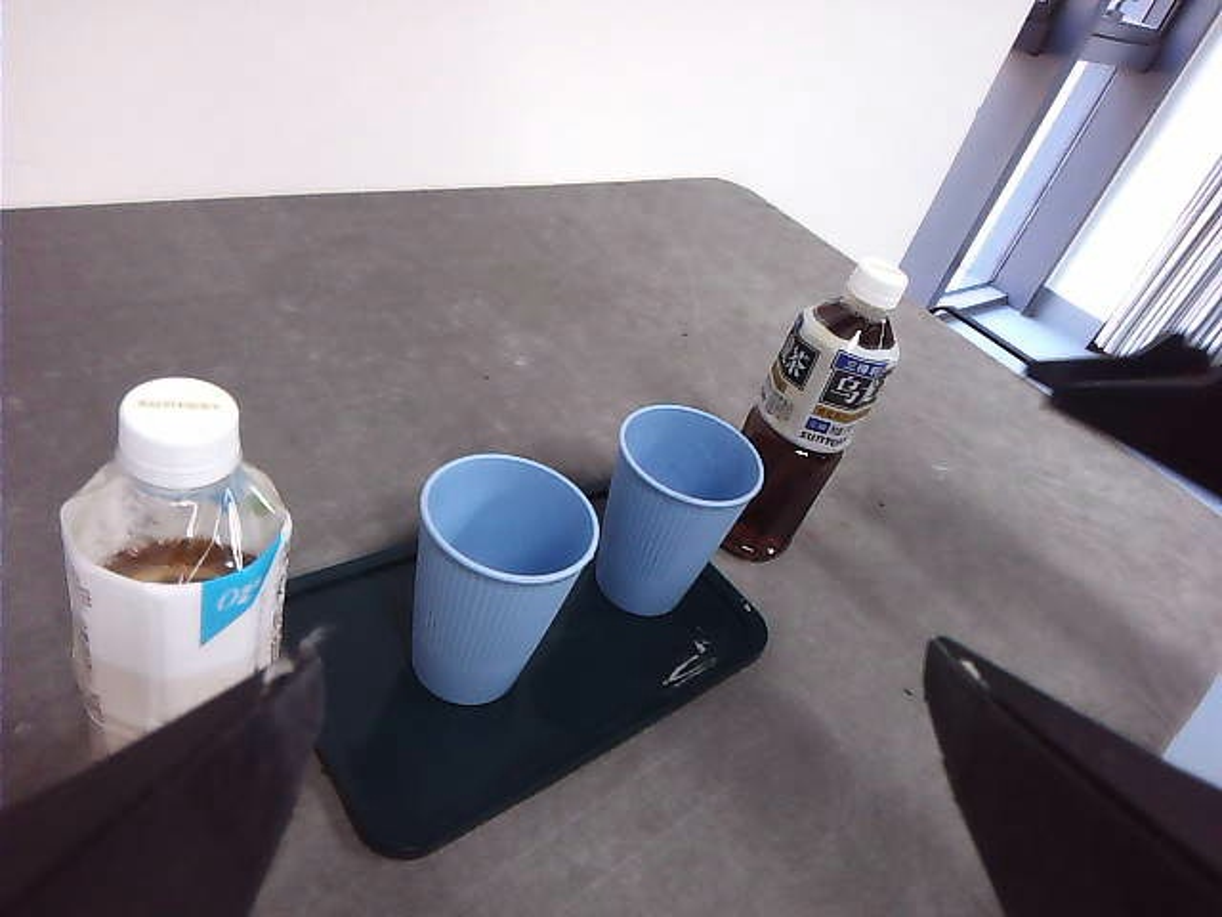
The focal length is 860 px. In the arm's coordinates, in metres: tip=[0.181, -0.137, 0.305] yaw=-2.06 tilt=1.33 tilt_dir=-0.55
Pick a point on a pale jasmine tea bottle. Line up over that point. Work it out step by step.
Pale jasmine tea bottle: at (174, 554)
Going straight down, the gripper lands: below the image
Gap right in the image ≈ -0.108 m
Gap up in the image ≈ 0.103 m
Image right, in the arm's axes = (cos(yaw), sin(yaw)) = (cos(-2.06), sin(-2.06)) = (-0.470, -0.883)
Image up, in the arm's axes = (-sin(yaw), cos(yaw)) = (0.883, -0.470)
Move = gap right × image right + gap up × image up = -0.108 × (-0.470, -0.883) + 0.103 × (0.883, -0.470) = (0.142, 0.047) m
New position = tip + move = (0.181, -0.137) + (0.142, 0.047) = (0.323, -0.090) m
Distance to move = √(0.142² + 0.047²) = 0.150 m
Lined up to begin with (within 0.02 m)? 0.150 ≥ 0.02, so no
